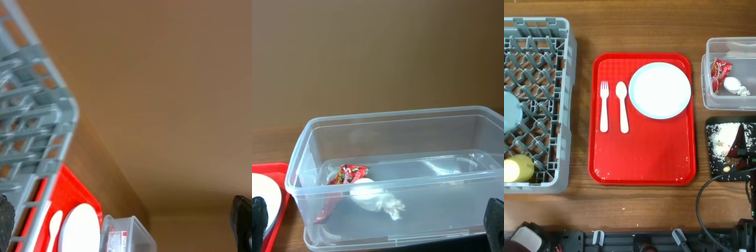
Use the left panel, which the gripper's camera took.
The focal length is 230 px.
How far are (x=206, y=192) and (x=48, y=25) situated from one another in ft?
2.923

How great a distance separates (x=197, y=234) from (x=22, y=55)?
46.35 inches

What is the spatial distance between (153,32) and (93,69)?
176 millimetres

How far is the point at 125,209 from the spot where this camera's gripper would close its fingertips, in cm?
87.0

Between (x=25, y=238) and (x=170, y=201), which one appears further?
(x=170, y=201)

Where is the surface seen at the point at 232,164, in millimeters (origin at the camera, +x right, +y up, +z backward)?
(382, -140, -821)

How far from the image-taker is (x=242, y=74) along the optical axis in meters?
0.545

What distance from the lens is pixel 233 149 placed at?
2.481 ft

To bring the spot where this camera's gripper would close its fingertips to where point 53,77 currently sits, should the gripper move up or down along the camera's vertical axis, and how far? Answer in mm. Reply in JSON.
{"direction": "up", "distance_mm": 125}

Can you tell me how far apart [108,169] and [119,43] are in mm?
465

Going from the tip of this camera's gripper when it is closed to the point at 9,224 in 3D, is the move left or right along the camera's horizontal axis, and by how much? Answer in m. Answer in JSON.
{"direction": "left", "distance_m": 0.046}

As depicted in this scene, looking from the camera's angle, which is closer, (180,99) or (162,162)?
(180,99)

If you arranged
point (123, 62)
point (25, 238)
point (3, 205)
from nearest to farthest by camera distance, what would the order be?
point (3, 205)
point (25, 238)
point (123, 62)

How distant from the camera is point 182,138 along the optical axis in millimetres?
742

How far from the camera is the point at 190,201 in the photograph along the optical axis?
107.5cm

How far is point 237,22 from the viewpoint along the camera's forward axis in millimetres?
458

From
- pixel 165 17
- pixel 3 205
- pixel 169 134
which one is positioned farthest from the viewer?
pixel 169 134

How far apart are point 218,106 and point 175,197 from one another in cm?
58.4

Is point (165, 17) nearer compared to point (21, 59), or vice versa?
point (21, 59)

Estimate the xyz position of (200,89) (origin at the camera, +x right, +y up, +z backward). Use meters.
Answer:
(0.192, 0.093, -0.589)

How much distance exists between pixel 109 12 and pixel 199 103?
1.081ft

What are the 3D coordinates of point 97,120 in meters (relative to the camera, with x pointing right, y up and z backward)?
(-0.090, 0.017, -0.718)

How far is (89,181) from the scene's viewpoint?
684mm

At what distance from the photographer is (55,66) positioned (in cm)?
58.0

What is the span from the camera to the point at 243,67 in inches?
20.90

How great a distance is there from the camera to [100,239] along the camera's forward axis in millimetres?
692

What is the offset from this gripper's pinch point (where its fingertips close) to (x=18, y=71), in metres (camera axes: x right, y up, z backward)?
(-0.188, 0.130, -0.303)
